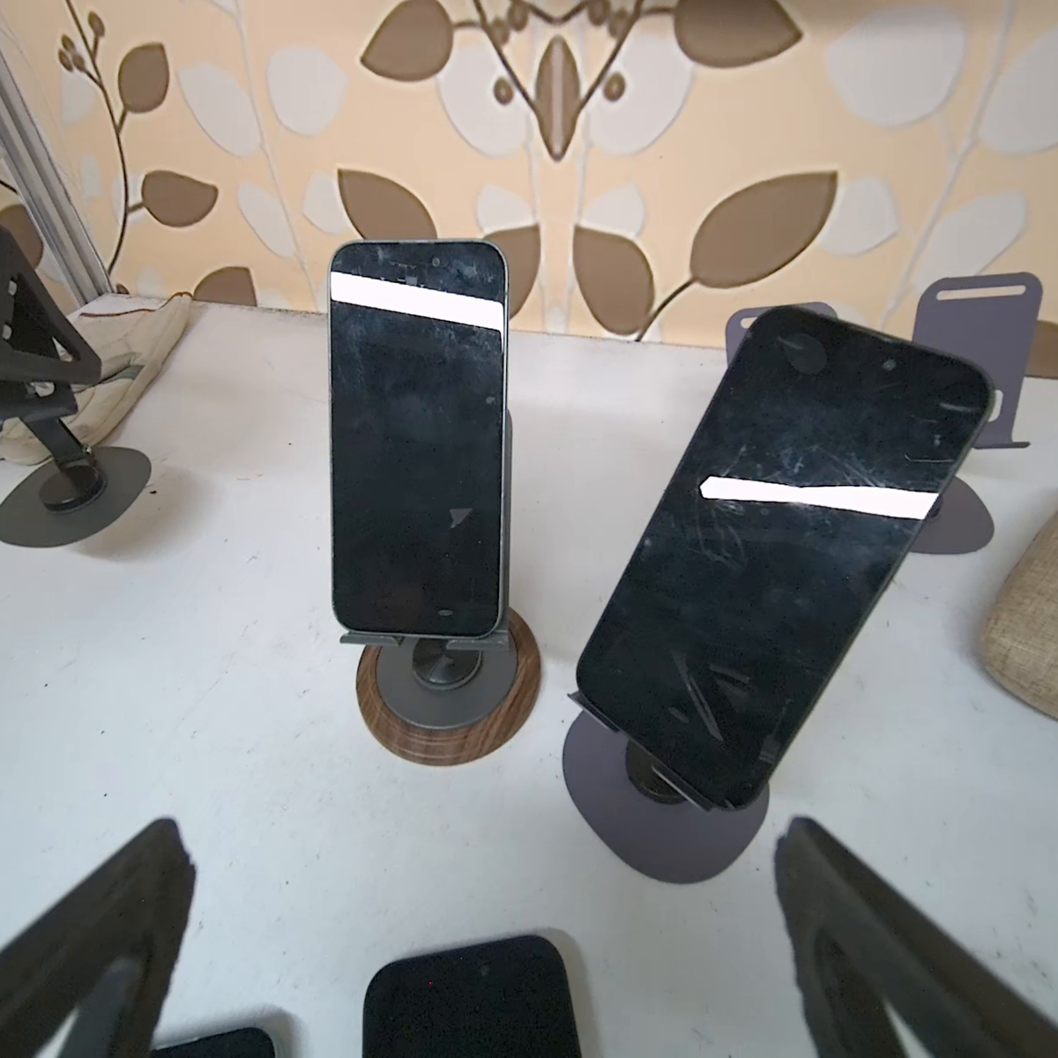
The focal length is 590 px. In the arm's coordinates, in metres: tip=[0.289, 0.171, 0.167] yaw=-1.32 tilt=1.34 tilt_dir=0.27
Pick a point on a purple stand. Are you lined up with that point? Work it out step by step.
Purple stand: at (659, 834)
Spot straight below the gripper: below the picture
Gap right in the picture ≈ 0.059 m
Gap up in the picture ≈ 0.070 m
Picture right, in the arm's axes = (cos(yaw), sin(yaw)) = (cos(-1.32), sin(-1.32)) = (0.248, -0.969)
Picture up, in the arm's axes = (-sin(yaw), cos(yaw)) = (0.969, 0.248)
Move = gap right × picture right + gap up × picture up = 0.059 × (0.248, -0.969) + 0.070 × (0.969, 0.248) = (0.082, -0.040) m
Target = tip + move = (0.289, 0.171) + (0.082, -0.040) = (0.371, 0.131) m
Length of the move = √(0.082² + (-0.040)²) = 0.091 m
Lined up (within 0.02 m)? 0.091 ≥ 0.02, so no
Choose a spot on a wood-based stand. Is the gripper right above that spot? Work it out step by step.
Wood-based stand: at (445, 733)
Spot straight below the gripper: below the picture
Gap right in the picture ≈ -0.029 m
Gap up in the picture ≈ 0.112 m
Picture right, in the arm's axes = (cos(yaw), sin(yaw)) = (cos(-1.32), sin(-1.32)) = (0.248, -0.969)
Picture up, in the arm's axes = (-sin(yaw), cos(yaw)) = (0.969, 0.248)
Move = gap right × picture right + gap up × picture up = -0.029 × (0.248, -0.969) + 0.112 × (0.969, 0.248) = (0.101, 0.056) m
Target = tip + move = (0.289, 0.171) + (0.101, 0.056) = (0.390, 0.227) m
Length of the move = √(0.101² + 0.056²) = 0.115 m
Lined up (within 0.02 m)? 0.115 ≥ 0.02, so no
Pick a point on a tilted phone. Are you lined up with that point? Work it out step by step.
Tilted phone: at (780, 558)
Spot straight below the gripper: below the picture
Gap right in the picture ≈ 0.092 m
Gap up in the picture ≈ 0.096 m
Picture right, in the arm's axes = (cos(yaw), sin(yaw)) = (cos(-1.32), sin(-1.32)) = (0.248, -0.969)
Picture up, in the arm's axes = (-sin(yaw), cos(yaw)) = (0.969, 0.248)
Move = gap right × picture right + gap up × picture up = 0.092 × (0.248, -0.969) + 0.096 × (0.969, 0.248) = (0.116, -0.065) m
Target = tip + move = (0.289, 0.171) + (0.116, -0.065) = (0.405, 0.106) m
Length of the move = √(0.116² + (-0.065)²) = 0.133 m
Lined up (within 0.02 m)? 0.133 ≥ 0.02, so no
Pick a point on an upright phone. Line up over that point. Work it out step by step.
Upright phone: at (416, 459)
Spot straight below the gripper: below the picture
Gap right in the picture ≈ -0.028 m
Gap up in the picture ≈ 0.153 m
Picture right, in the arm's axes = (cos(yaw), sin(yaw)) = (cos(-1.32), sin(-1.32)) = (0.248, -0.969)
Picture up, in the arm's axes = (-sin(yaw), cos(yaw)) = (0.969, 0.248)
Move = gap right × picture right + gap up × picture up = -0.028 × (0.248, -0.969) + 0.153 × (0.969, 0.248) = (0.141, 0.065) m
Target = tip + move = (0.289, 0.171) + (0.141, 0.065) = (0.430, 0.236) m
Length of the move = √(0.141² + 0.065²) = 0.155 m
Lined up before the move (within 0.02 m)? 0.155 ≥ 0.02, so no
